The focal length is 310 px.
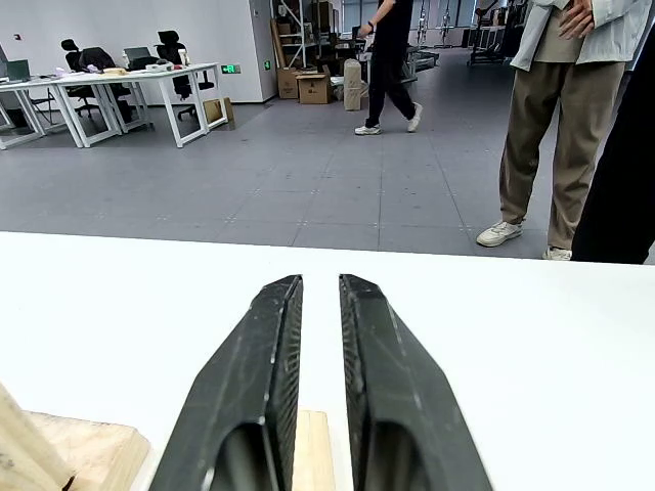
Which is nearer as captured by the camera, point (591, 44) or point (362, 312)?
point (362, 312)

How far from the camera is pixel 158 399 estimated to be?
239 mm

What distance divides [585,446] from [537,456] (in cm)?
3.4

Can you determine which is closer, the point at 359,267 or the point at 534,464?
the point at 534,464

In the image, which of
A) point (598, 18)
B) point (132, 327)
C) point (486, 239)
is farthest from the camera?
point (486, 239)

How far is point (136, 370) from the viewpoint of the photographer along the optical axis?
0.261 meters

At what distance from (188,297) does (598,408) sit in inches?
14.20

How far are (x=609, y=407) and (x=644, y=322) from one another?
0.367 ft

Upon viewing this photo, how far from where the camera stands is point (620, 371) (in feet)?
0.774

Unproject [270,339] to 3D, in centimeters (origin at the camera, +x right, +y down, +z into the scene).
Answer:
(-1.1, 1.6, 6.5)

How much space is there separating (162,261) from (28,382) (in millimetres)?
172

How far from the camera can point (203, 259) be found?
0.384 metres

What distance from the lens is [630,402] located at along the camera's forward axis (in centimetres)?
21.7

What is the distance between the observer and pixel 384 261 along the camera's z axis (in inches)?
14.26

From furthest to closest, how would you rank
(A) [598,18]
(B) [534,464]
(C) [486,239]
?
(C) [486,239]
(A) [598,18]
(B) [534,464]

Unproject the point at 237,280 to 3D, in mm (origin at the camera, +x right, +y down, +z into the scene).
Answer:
(-95, 17, 348)

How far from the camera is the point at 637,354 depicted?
0.810 feet

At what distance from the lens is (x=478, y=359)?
9.93 inches

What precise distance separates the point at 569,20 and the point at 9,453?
158.0 centimetres

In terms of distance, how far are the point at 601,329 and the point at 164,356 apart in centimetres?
37.9

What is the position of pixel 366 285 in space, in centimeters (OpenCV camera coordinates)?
(1.2, 0.6, 8.3)

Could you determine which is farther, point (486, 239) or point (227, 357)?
point (486, 239)

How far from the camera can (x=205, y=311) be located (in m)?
0.314
